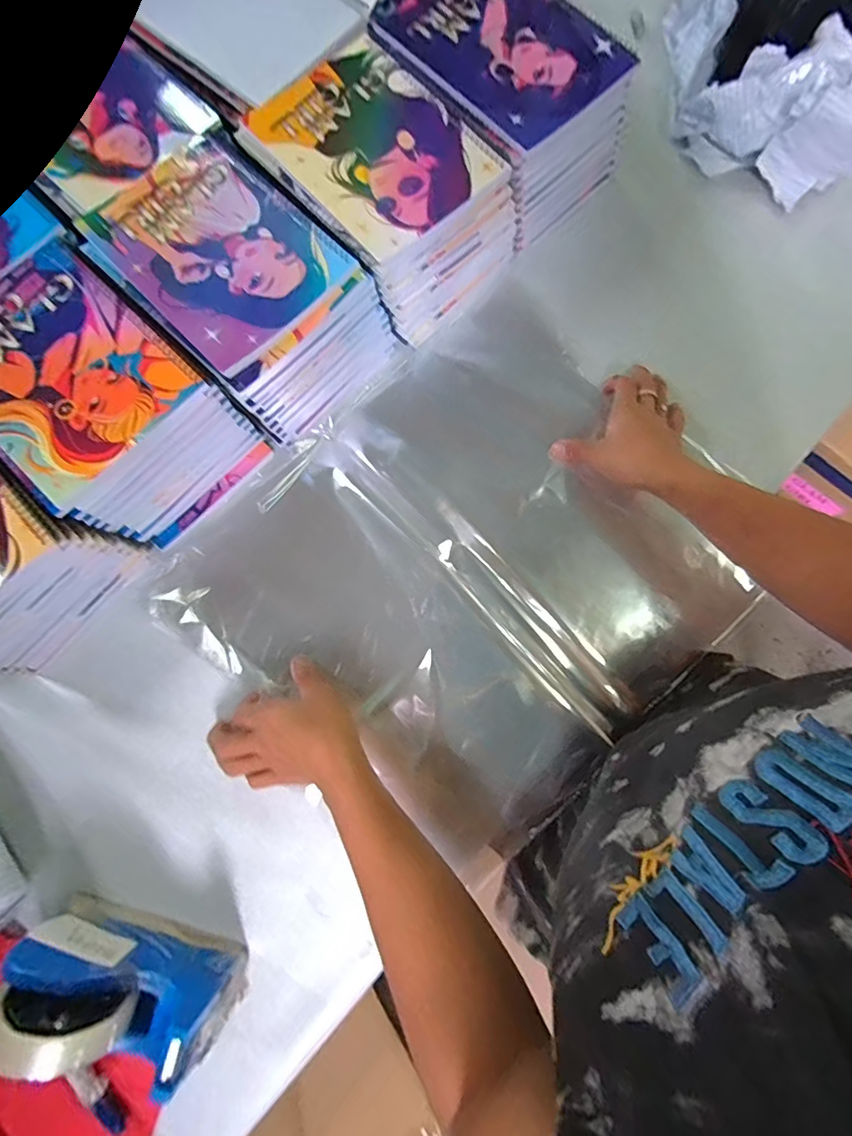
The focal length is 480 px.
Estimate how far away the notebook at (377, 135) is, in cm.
42.4
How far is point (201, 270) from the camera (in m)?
0.403
